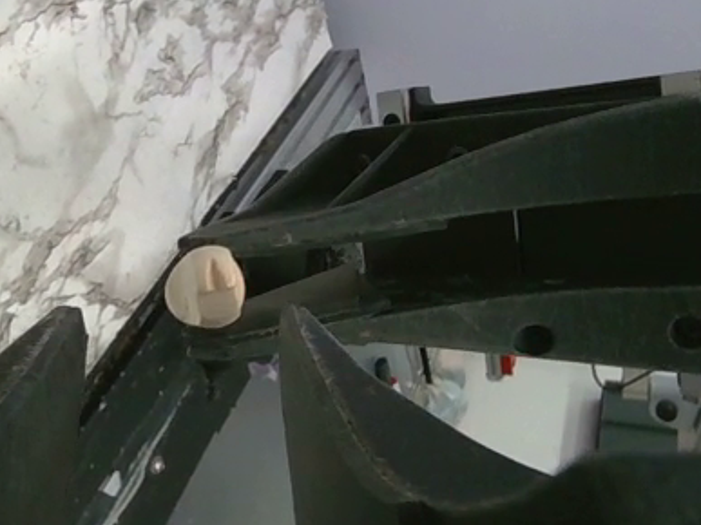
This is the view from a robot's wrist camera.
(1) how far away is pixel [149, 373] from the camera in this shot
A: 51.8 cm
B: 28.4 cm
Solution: A
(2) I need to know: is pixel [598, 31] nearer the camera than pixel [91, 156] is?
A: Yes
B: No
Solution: B
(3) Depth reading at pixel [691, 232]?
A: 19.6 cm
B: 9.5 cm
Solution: A
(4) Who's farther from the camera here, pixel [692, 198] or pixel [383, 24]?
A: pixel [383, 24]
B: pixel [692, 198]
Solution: A
